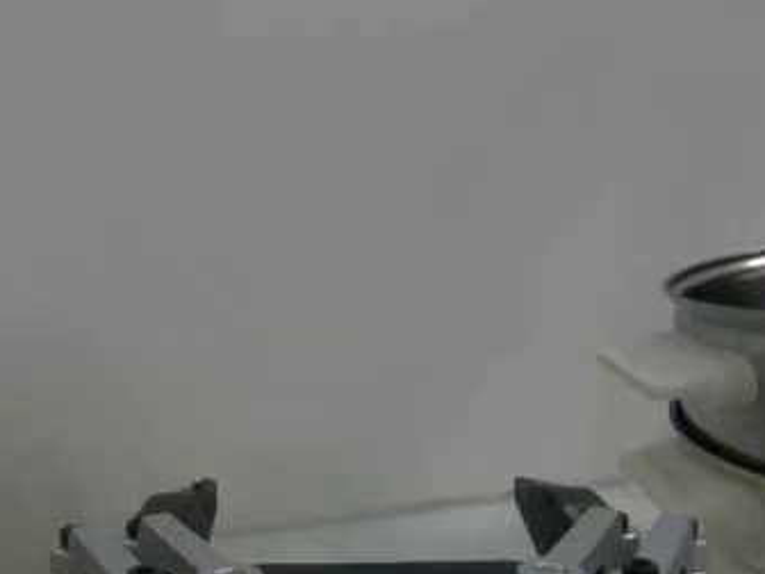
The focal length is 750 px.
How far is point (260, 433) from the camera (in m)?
0.710
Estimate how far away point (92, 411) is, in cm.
71.2
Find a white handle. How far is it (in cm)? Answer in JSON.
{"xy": [675, 370], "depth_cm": 33.9}
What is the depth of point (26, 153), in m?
0.677
